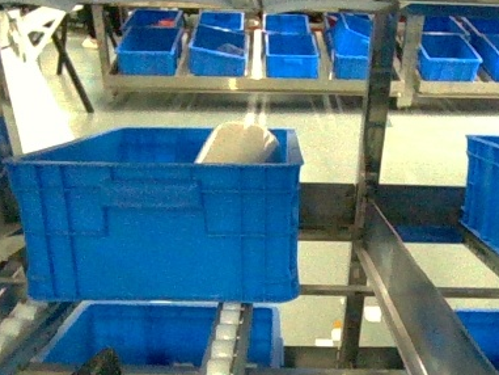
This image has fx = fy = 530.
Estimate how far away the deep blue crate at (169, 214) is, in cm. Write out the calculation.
Actual span ≈ 30.1 cm
Edge pixels: (19, 213), (298, 215)
Apparent span = √((298 − 19)² + (215 − 213)²) = 279 px
Distance from the camera = focal length × actual span ÷ apparent span = 530 × 30.1 ÷ 279 = 57.2 cm
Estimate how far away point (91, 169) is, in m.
0.556
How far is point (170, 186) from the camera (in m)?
0.561
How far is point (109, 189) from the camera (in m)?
0.562
